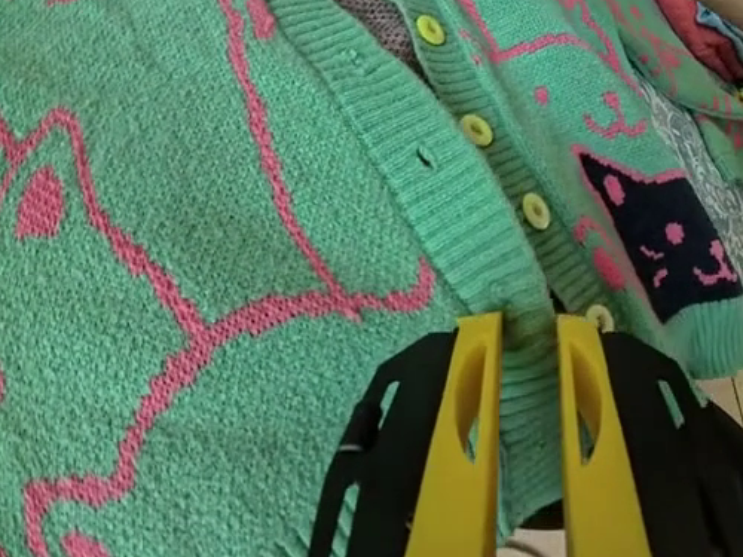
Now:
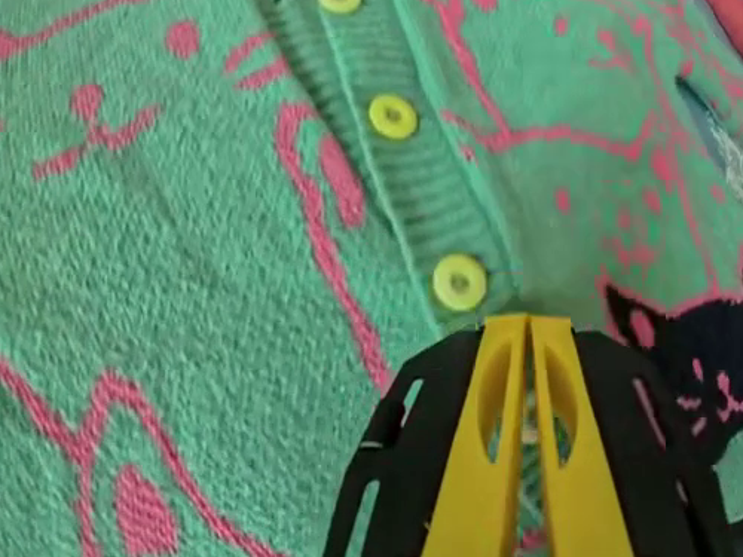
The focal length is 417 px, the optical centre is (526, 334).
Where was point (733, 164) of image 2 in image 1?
[659, 117]
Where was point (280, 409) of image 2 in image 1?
[171, 147]
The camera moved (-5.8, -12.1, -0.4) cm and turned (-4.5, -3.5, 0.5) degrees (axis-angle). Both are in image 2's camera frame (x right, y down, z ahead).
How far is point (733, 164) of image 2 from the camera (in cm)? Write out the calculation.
In image 1: (659, 117)
Lens distortion: too large to triangulate
Depth ≈ 48.6 cm
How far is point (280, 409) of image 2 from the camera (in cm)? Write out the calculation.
In image 1: (171, 147)
Lens distortion: too large to triangulate
Depth ≈ 14.1 cm
